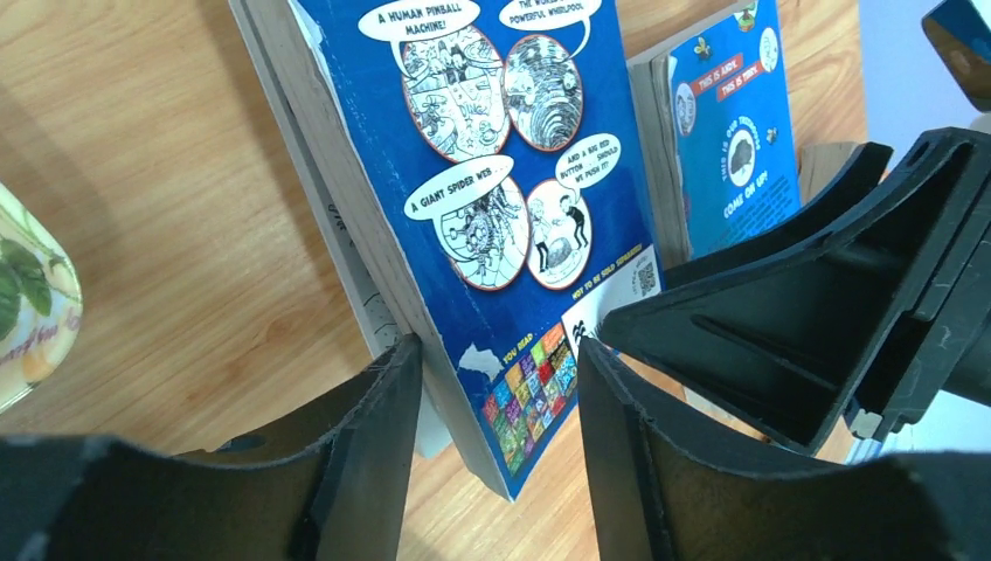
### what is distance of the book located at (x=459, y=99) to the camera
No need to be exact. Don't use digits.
one hundred forty-four millimetres

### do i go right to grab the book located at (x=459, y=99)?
no

